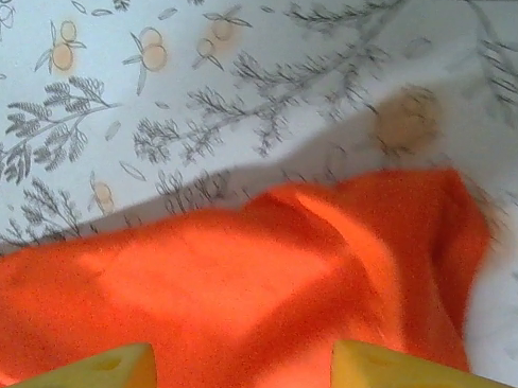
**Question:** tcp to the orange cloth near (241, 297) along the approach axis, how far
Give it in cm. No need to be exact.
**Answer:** That'd be 5 centimeters.

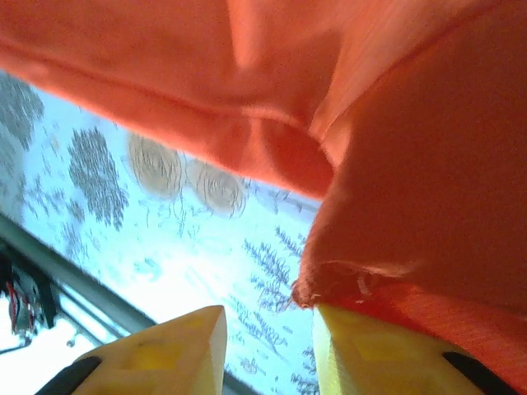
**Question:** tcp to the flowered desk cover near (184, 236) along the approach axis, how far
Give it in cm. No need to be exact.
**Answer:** That'd be 7 centimeters.

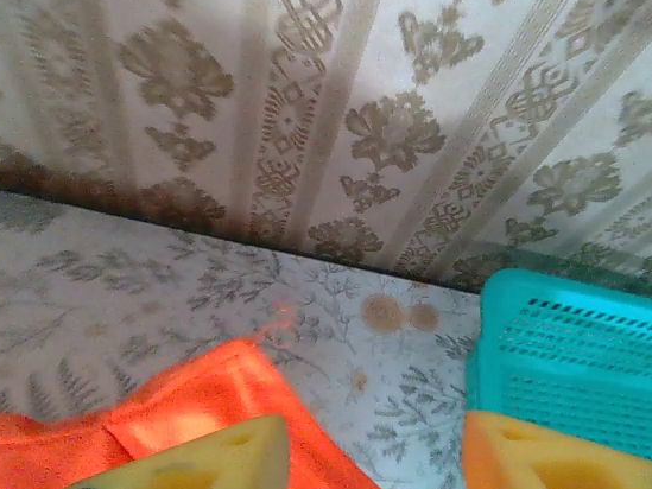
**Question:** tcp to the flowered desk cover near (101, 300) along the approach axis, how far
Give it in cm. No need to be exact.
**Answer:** That'd be 24 centimeters.

